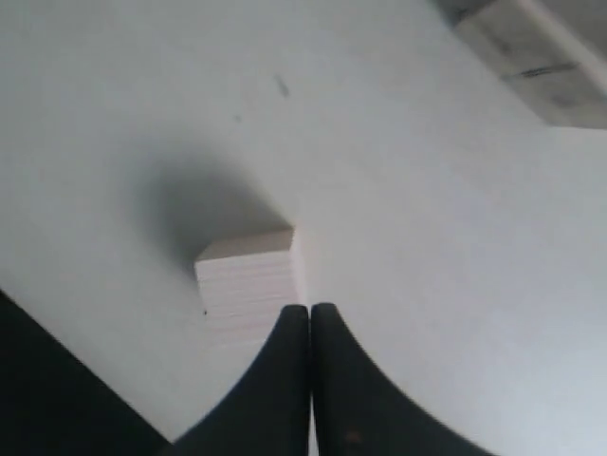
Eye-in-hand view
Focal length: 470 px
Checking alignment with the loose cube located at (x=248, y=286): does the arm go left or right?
Left, that's it.
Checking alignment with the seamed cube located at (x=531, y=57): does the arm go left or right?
Right, that's it.
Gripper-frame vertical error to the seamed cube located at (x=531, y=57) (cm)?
Move 6.4 centimetres up.
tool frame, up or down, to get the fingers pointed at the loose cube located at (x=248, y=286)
Move the gripper down.
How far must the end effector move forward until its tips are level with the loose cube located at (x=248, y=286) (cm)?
10.6 centimetres forward.
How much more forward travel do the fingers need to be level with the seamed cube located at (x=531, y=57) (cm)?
The seamed cube located at (x=531, y=57): 12.0 centimetres.
